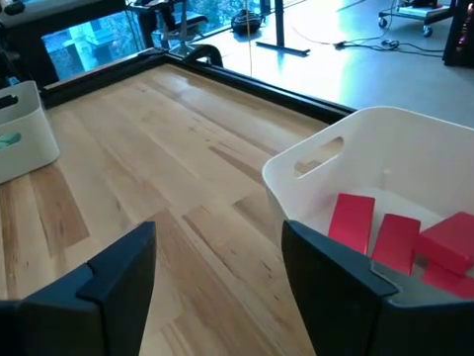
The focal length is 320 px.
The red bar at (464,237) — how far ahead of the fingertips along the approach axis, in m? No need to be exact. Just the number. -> 0.09
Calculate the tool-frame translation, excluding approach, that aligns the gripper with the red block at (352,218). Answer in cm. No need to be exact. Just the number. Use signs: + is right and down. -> [+12, +7]
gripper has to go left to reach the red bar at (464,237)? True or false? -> false
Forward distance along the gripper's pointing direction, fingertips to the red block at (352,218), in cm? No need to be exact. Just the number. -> 14
